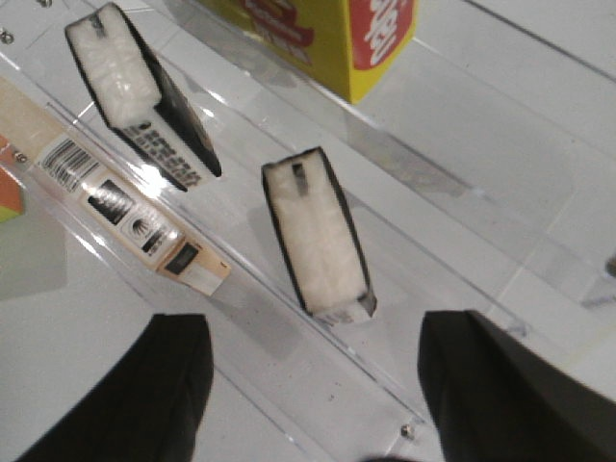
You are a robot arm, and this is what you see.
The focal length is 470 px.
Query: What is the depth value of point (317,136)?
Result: 0.334 m or so.
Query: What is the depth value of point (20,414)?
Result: 0.298 m or so.
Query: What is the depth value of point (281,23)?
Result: 0.151 m or so.
